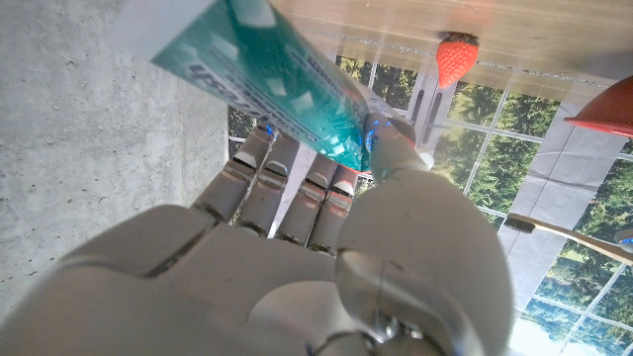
nearer of point (103,175) and point (174,185): point (103,175)
distance from camera to point (543,220): 0.592 m
farther object (point (99,173) | point (485,182)): point (485,182)
